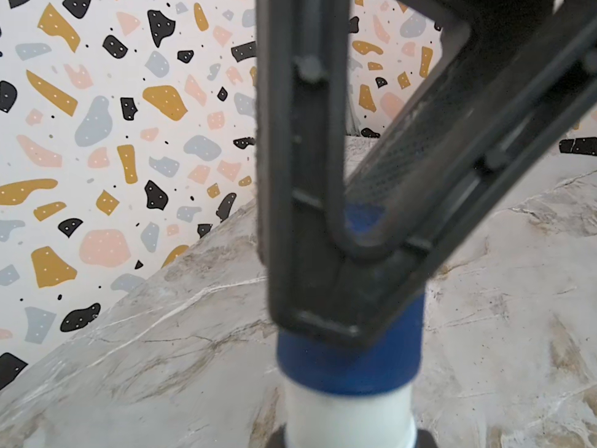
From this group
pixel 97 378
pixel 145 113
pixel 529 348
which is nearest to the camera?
pixel 529 348

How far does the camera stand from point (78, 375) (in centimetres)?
49.6

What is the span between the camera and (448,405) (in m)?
0.31

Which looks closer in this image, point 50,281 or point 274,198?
point 274,198

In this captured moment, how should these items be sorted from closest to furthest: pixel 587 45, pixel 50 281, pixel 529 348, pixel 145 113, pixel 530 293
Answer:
pixel 587 45 → pixel 529 348 → pixel 530 293 → pixel 50 281 → pixel 145 113

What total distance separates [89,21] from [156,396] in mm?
420

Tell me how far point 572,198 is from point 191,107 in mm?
539

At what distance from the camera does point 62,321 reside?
580 millimetres

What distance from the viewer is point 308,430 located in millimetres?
71

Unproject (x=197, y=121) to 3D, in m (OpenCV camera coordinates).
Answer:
(-0.148, -0.145, 0.659)

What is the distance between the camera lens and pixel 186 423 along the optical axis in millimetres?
391

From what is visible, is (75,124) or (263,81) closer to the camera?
(263,81)

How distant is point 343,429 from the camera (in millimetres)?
68

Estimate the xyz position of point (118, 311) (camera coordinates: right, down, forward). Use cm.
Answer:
(-22.6, 10.6, 57.2)

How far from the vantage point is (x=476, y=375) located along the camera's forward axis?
324 millimetres

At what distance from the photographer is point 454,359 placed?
344 millimetres

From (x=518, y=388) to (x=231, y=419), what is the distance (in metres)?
0.24

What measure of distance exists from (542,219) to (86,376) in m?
0.54

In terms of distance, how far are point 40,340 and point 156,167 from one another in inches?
9.79

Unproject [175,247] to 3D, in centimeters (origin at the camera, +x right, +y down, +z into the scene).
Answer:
(-18.1, 3.4, 66.9)

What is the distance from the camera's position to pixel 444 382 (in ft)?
1.08

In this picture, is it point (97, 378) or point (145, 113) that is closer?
point (97, 378)

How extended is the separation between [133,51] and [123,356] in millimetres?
363
